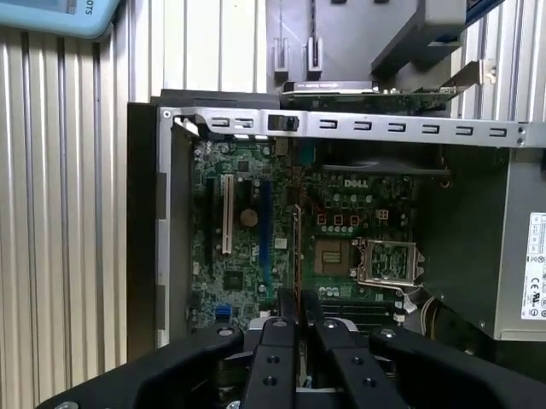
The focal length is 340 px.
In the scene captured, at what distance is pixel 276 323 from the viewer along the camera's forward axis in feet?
0.383

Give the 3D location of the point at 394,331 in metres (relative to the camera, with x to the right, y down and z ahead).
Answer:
(0.039, 0.039, 0.107)

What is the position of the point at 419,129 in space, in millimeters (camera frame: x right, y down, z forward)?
(93, -51, 215)

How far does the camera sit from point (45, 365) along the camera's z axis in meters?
0.405

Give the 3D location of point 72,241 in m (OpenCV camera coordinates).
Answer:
(-0.236, 0.039, 0.392)

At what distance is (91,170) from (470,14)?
1.356 feet

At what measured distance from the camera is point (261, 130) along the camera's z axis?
0.215 m

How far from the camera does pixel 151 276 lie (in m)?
0.225

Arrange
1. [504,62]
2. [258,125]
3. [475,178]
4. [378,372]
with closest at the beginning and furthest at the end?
[378,372] → [258,125] → [475,178] → [504,62]

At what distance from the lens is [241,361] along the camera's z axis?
105 millimetres

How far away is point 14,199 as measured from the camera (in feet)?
1.283

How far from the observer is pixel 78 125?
382 millimetres

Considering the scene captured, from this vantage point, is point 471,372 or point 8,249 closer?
point 471,372

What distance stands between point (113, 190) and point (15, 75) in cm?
16.7

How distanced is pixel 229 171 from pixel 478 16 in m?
0.274

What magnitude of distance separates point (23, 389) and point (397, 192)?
1.658ft

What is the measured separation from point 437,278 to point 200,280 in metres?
0.250

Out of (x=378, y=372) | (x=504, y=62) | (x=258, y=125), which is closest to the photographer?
(x=378, y=372)

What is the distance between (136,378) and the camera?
0.081 metres

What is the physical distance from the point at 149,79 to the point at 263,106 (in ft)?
0.658

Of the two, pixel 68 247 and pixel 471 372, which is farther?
pixel 68 247

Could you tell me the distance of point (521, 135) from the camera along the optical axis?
0.215m
